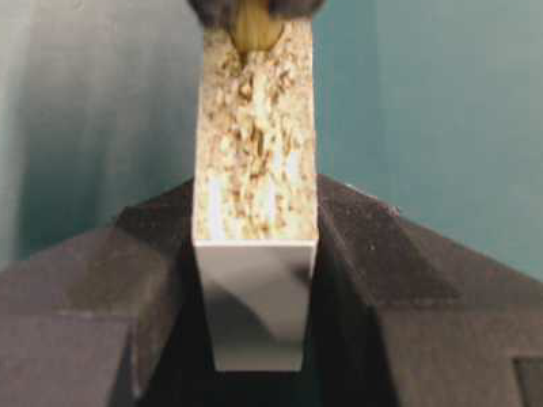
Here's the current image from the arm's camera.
Input: Please tell me the depth of the small tan cylindrical rod at (254, 23) as seen from the camera. Use inches.
Output: 5.2 inches
Input: What's the range from the camera to the spot at (92, 8) in inches?
Output: 7.1 inches
Input: Work out how far the spot at (534, 362) is from the camera's viewpoint. Use inches.
Output: 3.1 inches
Input: Report the depth value at the spot at (443, 330). Use inches.
Output: 3.2 inches
Input: Please compute the straight-line distance between the spot at (135, 33) and the spot at (443, 330). Use inches.
Output: 4.6 inches
Input: Of the two, the spot at (213, 167) and the spot at (135, 33), which is closest to the camera?
Output: the spot at (213, 167)
Input: Camera distance of the spot at (6, 120) in inches?
Output: 6.5 inches
Input: How far does the small tan cylindrical rod at (254, 23) sit from the spot at (534, 362) in inches?
Output: 2.9 inches
